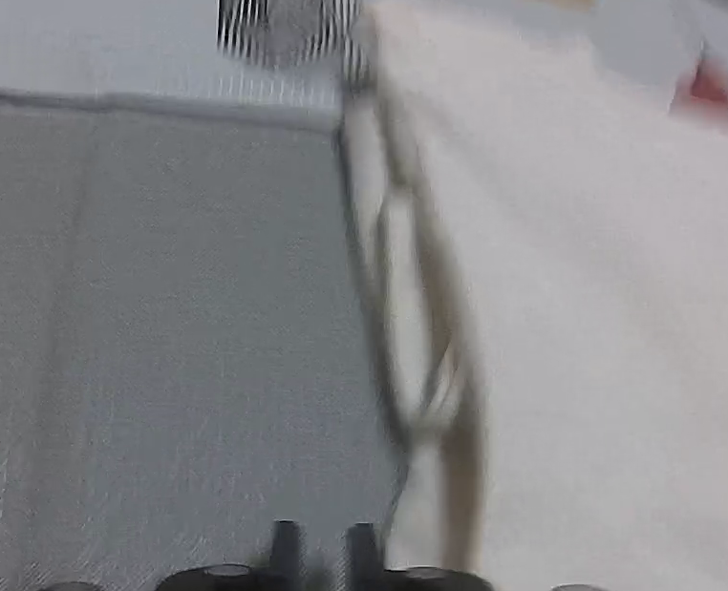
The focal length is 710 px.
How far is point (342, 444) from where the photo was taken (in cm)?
21.8

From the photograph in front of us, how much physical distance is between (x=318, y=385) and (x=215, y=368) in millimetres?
33

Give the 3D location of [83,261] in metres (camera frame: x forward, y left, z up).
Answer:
(0.225, 0.093, 0.013)

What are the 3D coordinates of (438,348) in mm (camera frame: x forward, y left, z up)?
(235, -25, -18)

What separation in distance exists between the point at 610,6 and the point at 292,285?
0.275 metres

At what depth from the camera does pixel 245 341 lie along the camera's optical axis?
0.226 m

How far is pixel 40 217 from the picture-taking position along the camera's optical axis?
22.8cm

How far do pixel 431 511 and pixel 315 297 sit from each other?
81 millimetres

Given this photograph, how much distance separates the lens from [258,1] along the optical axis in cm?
30.3

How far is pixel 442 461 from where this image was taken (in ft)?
0.718

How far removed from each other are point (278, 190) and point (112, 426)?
104 mm

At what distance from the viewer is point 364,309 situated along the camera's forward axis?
24.2 cm

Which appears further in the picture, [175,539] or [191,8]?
[191,8]

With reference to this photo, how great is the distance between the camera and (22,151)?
0.239 meters

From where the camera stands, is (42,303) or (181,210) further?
(181,210)

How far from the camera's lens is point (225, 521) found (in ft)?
0.647

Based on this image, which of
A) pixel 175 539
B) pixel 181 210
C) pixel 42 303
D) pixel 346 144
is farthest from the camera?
pixel 346 144

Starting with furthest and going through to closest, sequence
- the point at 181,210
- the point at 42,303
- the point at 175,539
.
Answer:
1. the point at 181,210
2. the point at 42,303
3. the point at 175,539

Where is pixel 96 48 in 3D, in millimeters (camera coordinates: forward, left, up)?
(269, 109, 105)

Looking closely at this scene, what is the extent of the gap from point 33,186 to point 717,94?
0.358 m

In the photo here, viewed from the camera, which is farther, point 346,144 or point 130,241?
point 346,144

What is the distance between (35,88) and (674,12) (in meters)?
0.369

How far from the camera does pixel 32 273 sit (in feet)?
0.716
